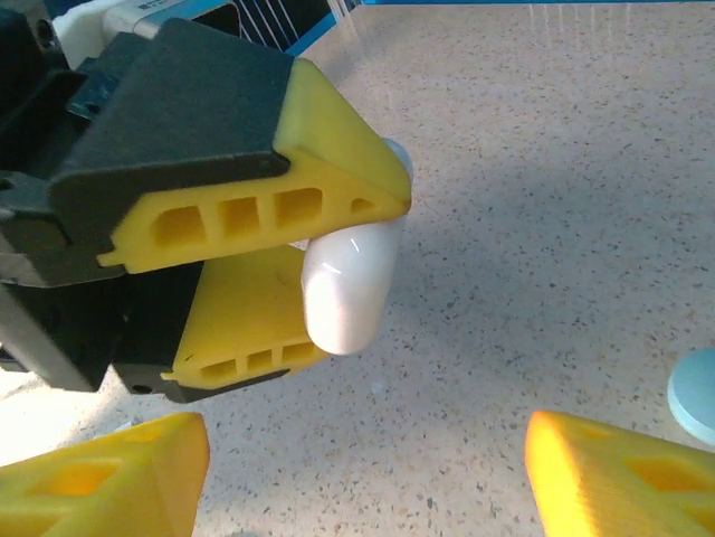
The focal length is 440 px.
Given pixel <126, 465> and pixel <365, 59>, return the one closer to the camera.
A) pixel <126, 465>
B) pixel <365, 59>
A)
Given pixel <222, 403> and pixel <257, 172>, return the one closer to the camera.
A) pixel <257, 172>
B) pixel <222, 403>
A)
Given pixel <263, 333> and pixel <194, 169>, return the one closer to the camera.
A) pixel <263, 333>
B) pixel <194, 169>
B)
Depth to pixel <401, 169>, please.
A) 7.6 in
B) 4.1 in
B)
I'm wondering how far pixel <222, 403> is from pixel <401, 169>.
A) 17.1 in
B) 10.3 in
B)
